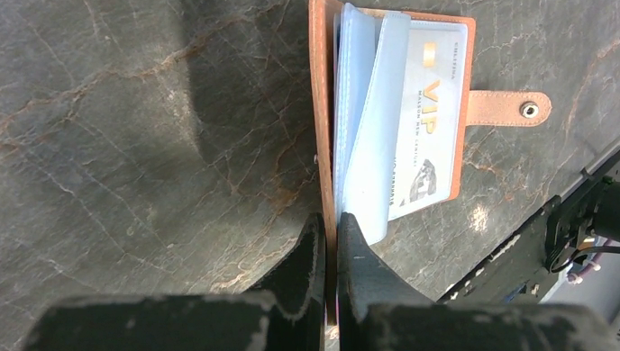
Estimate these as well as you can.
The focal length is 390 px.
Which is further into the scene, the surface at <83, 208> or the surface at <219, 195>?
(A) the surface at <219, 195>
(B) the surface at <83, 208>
A
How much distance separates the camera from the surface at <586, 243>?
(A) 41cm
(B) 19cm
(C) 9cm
A
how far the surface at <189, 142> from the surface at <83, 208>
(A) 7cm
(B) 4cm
B
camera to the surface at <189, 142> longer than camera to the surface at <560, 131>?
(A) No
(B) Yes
A
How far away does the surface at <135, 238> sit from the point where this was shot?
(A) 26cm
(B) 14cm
B
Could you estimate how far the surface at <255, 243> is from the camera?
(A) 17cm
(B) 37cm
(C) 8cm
A
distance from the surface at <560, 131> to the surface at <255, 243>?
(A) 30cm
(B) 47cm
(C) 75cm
A
